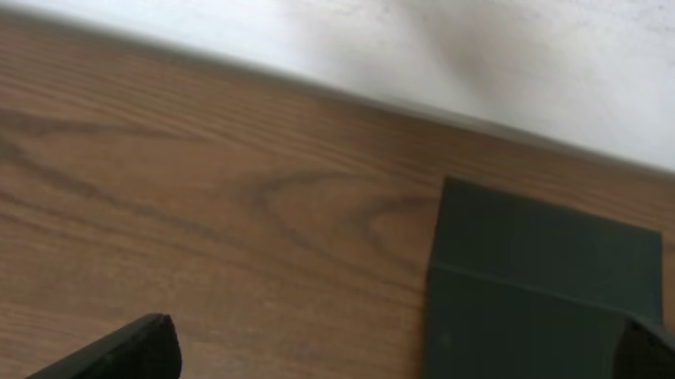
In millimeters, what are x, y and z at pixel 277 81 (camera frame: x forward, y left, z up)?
(418, 51, 94)

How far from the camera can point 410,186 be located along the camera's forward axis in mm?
390

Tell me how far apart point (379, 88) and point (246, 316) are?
22.2cm

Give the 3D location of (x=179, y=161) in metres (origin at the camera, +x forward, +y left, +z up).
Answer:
(0.385, 0.121, 0.022)

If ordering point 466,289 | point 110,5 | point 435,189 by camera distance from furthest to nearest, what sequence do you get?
point 110,5 > point 435,189 > point 466,289

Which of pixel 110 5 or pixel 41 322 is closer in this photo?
pixel 41 322

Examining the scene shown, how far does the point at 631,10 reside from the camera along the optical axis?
0.280 m

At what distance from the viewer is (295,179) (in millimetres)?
387

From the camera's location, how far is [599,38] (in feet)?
1.012

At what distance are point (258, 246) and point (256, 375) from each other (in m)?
0.090

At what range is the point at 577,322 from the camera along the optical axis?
0.359 m

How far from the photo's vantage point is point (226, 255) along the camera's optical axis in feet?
1.195

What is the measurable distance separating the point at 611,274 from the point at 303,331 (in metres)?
0.254

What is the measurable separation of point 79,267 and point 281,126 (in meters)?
0.177

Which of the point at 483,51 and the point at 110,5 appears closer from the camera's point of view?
the point at 483,51

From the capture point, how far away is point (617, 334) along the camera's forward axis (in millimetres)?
358

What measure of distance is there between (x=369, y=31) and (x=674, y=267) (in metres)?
0.326

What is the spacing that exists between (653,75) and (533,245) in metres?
0.159

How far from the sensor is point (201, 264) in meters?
0.361

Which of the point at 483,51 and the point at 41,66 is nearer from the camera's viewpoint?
the point at 483,51

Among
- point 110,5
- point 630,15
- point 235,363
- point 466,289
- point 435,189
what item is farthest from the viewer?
point 110,5

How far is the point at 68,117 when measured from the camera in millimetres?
392

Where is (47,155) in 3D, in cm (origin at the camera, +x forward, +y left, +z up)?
(38.1, 21.5, 2.6)
